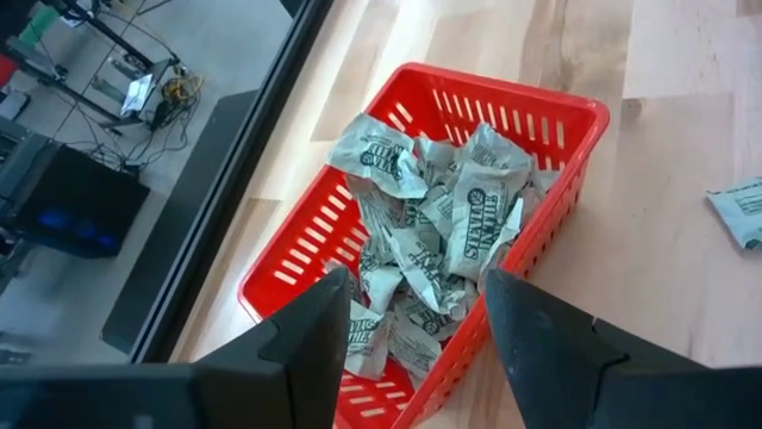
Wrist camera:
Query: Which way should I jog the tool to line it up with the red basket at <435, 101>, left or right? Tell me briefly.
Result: The red basket at <435, 101> is positioned to the gripper's right.
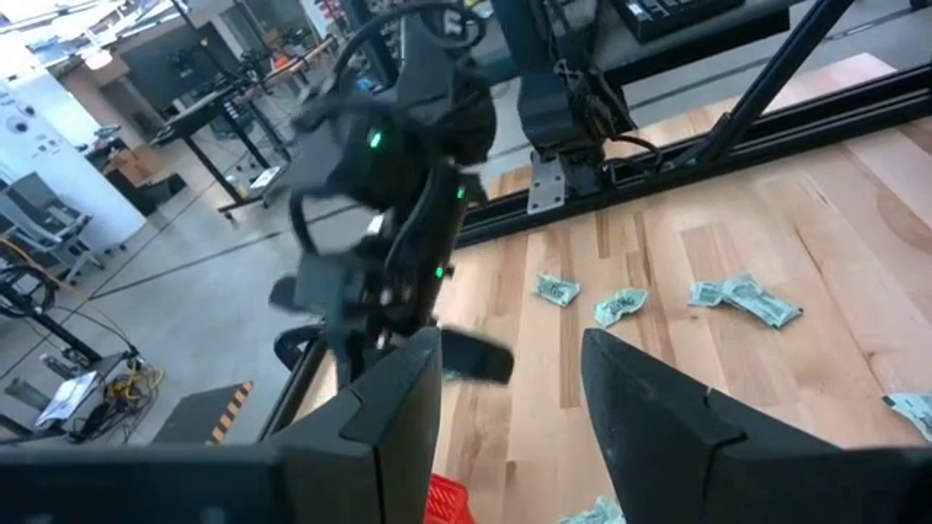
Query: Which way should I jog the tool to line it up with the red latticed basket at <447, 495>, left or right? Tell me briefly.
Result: The red latticed basket at <447, 495> is positioned to the gripper's left.
